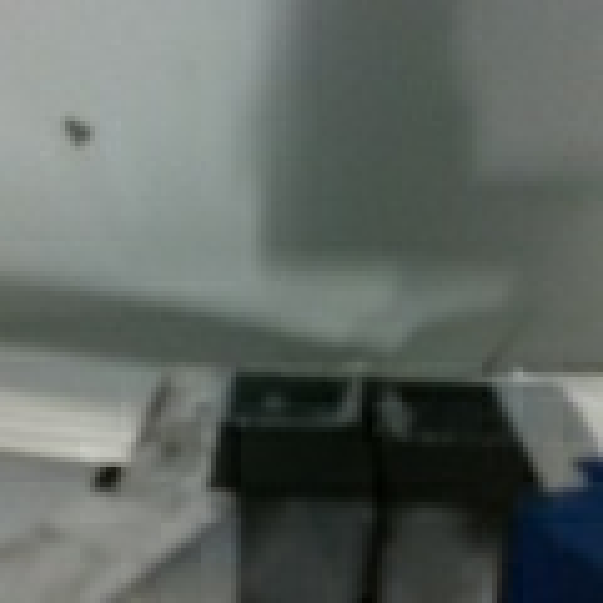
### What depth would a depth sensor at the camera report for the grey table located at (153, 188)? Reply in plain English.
Close to 76 mm.

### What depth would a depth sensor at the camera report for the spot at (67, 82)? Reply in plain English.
Close to 73 mm.

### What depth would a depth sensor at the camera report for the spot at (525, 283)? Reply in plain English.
Close to 79 mm.

